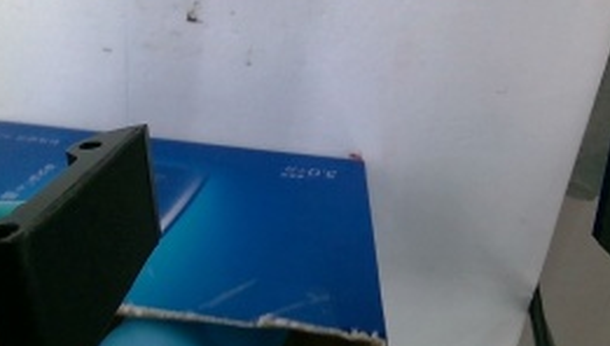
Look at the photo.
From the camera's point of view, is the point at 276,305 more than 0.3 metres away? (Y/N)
N.
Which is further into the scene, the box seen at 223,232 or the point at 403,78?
point at 403,78
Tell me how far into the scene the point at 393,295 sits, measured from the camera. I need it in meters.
0.379
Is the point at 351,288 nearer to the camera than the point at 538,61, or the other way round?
point at 351,288
